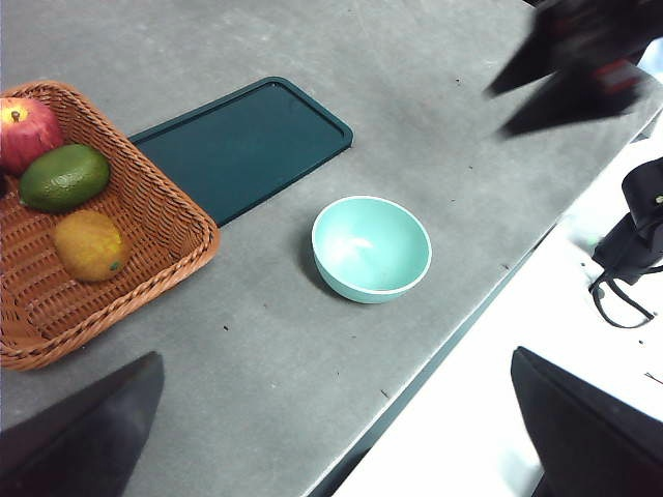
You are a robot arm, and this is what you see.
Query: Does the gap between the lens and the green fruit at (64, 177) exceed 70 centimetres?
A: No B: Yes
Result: A
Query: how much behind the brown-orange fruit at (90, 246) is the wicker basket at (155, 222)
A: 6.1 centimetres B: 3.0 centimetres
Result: A
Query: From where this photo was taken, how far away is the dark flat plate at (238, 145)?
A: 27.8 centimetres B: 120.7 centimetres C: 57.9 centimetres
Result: C
